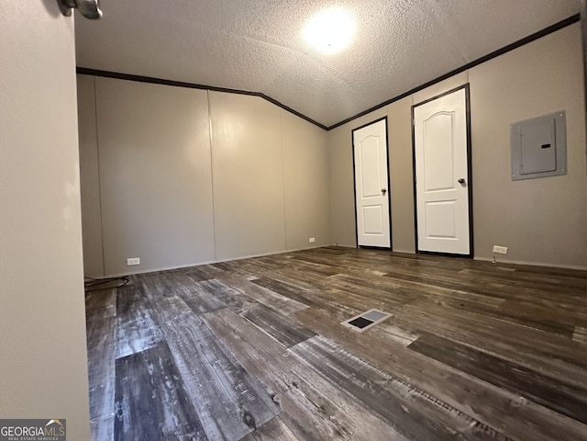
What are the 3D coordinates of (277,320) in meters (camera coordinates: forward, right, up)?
(1.50, -0.10, -0.61)

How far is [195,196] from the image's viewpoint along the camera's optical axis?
3.44m

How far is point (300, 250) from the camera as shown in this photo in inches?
175

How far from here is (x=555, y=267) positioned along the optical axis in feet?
7.88

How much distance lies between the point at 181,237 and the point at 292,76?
273cm

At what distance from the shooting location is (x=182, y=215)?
11.0 feet

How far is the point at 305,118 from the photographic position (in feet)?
15.1

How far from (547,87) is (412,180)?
61.4 inches

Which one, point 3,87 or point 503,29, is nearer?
point 3,87

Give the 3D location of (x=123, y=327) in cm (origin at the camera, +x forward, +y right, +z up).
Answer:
(151, -105, -66)

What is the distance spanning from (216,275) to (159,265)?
948mm

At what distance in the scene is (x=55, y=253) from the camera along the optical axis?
0.44 metres

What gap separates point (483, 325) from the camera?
131 cm

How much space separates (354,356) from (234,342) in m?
0.60

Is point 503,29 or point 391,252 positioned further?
point 391,252

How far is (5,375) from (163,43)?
131 inches

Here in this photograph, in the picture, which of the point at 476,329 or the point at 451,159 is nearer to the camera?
the point at 476,329

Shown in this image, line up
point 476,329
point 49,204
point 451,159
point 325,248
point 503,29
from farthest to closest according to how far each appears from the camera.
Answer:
1. point 325,248
2. point 451,159
3. point 503,29
4. point 476,329
5. point 49,204

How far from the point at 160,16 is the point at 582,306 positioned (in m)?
3.95

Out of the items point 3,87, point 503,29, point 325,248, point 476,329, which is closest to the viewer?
point 3,87

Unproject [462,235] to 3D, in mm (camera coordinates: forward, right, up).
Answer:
(3076, 2123, -190)

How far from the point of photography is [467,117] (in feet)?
9.72

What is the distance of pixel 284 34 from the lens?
261 cm
